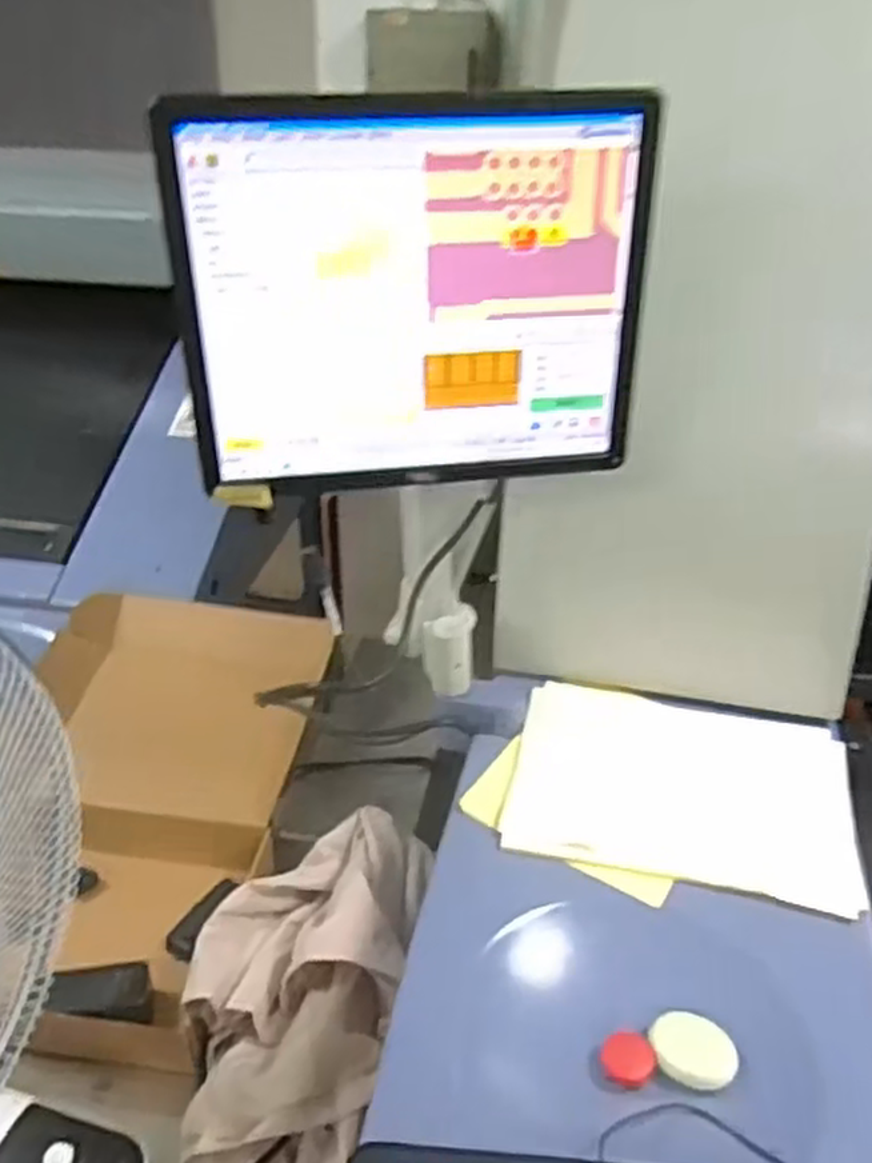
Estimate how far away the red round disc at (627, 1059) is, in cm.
68.5
